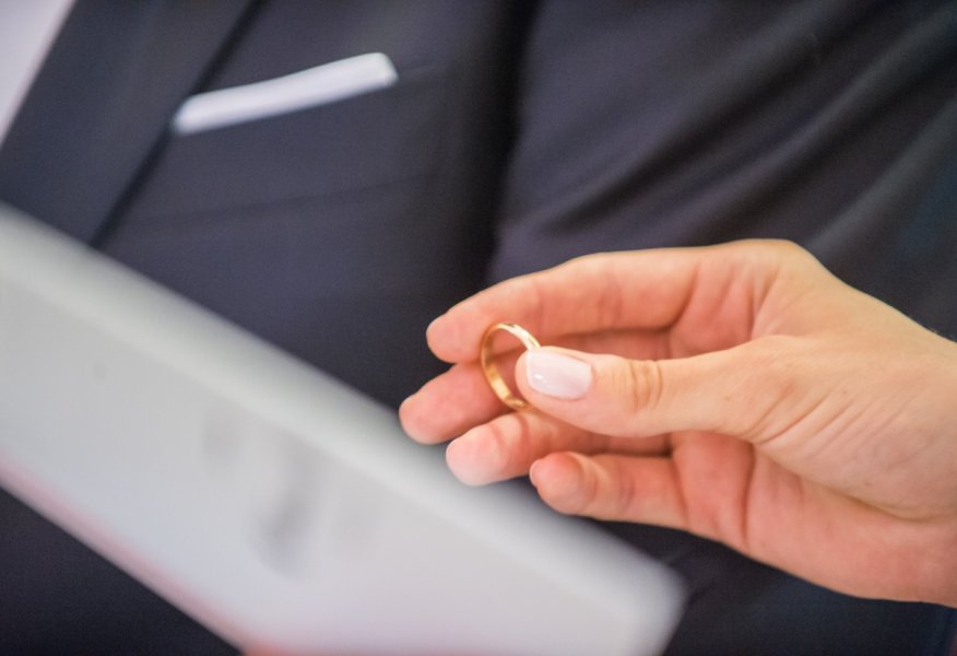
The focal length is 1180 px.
Question: The folded pocket square at column 285, row 94 — real length? No need to be exact.
Answer: 4 inches

Question: i need the depth for the folded pocket square at column 285, row 94
No need to be exact.
Answer: 18 inches

